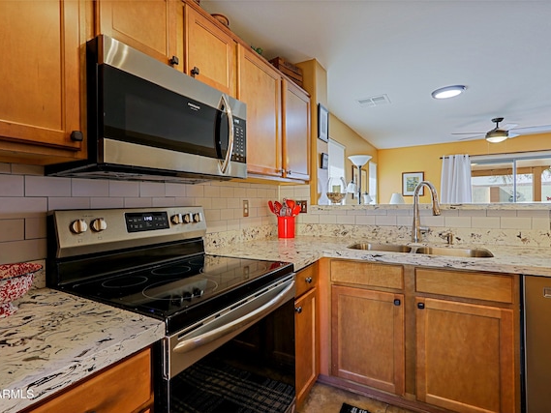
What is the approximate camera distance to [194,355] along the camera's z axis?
852 millimetres

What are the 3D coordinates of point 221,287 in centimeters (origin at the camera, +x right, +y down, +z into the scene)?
(-19, 28, 105)

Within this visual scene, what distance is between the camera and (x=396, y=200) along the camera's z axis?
482 centimetres

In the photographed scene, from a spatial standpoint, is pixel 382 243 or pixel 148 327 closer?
pixel 148 327

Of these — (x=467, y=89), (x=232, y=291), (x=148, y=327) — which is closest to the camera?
(x=148, y=327)

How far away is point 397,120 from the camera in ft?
14.4

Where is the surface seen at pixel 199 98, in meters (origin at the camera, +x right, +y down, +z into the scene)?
(-0.32, -0.46, 1.28)

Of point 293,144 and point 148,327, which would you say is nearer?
point 148,327

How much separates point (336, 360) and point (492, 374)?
2.47 feet

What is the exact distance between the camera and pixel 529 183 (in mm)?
5403

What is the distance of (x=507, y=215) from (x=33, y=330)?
91.4 inches

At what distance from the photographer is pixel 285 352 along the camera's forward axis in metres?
1.36

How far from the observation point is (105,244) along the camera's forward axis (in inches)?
48.6

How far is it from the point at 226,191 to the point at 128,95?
1042 mm

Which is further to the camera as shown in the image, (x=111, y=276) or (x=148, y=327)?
(x=111, y=276)

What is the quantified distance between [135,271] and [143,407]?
69 centimetres

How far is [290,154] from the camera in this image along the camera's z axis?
7.04ft

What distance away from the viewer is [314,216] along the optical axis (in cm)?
247

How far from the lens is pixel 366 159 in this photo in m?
4.58

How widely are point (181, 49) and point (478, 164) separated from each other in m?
6.32

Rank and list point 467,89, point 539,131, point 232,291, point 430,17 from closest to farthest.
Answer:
point 232,291, point 430,17, point 467,89, point 539,131

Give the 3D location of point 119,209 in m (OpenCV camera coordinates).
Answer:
(-0.68, 0.01, 1.32)

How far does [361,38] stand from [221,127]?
54.2 inches
